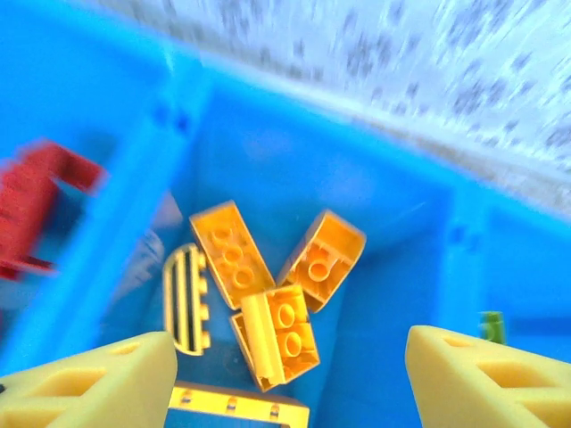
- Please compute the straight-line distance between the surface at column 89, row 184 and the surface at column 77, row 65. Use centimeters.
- approx. 7.0 centimeters
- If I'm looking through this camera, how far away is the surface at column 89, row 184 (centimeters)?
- approx. 20.9 centimeters
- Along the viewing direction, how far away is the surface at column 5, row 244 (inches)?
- approx. 6.9 inches
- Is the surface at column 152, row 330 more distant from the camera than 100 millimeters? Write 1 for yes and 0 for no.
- 1
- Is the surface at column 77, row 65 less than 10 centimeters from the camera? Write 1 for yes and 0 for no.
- 0
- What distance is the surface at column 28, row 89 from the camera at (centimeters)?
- approx. 19.6 centimeters
